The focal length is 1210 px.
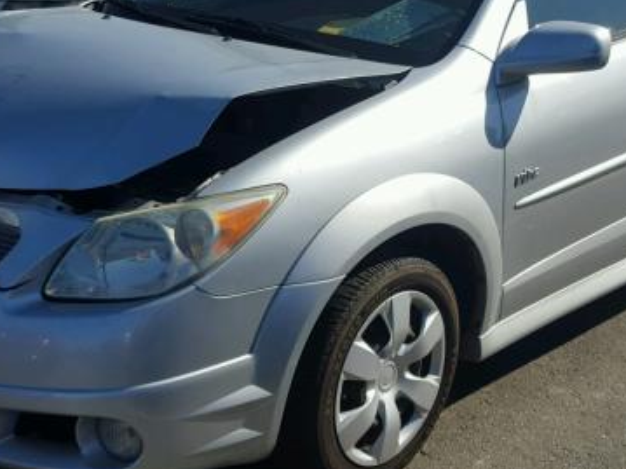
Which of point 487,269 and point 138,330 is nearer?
point 138,330

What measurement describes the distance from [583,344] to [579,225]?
751mm

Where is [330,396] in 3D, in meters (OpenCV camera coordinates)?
(0.05, 0.44, 3.30)

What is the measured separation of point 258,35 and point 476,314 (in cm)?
117

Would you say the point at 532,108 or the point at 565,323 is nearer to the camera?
the point at 532,108

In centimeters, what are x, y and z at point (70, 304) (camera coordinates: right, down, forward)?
(-60, 17, 300)

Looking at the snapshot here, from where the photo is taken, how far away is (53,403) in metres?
2.97

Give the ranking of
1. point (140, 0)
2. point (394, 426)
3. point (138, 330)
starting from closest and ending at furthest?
point (138, 330) < point (394, 426) < point (140, 0)

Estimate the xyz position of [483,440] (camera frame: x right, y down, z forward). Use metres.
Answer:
(0.56, 0.67, 3.96)

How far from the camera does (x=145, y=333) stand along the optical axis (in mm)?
2934

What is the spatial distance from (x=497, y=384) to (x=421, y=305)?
2.98 feet

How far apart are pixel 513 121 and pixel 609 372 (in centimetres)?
122

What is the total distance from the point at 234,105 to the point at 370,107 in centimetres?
47

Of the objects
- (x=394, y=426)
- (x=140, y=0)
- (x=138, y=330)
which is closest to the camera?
(x=138, y=330)

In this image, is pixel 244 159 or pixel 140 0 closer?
pixel 244 159

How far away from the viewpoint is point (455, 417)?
410 cm

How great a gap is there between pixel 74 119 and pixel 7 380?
0.74 metres

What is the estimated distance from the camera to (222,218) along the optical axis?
304cm

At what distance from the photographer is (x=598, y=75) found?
4101mm

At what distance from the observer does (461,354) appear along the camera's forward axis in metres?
3.96

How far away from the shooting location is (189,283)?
2992mm

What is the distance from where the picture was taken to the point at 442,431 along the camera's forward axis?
400 cm

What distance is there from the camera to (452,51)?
12.2 ft
